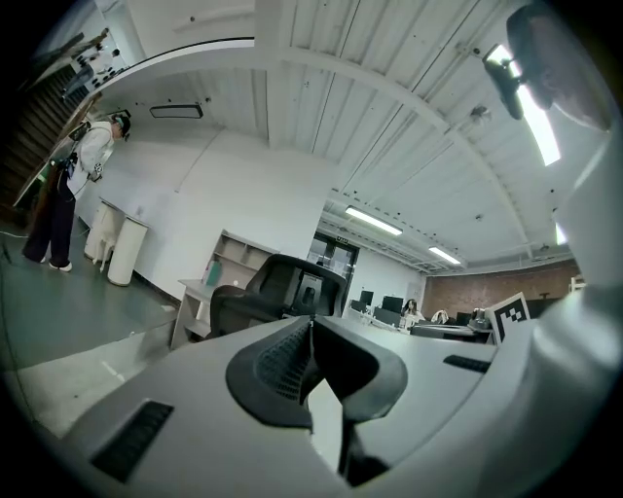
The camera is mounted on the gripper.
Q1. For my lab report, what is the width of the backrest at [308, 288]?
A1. roughly 0.154 metres

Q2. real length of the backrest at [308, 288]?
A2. close to 0.315 metres

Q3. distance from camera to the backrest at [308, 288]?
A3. Maybe 0.394 metres.

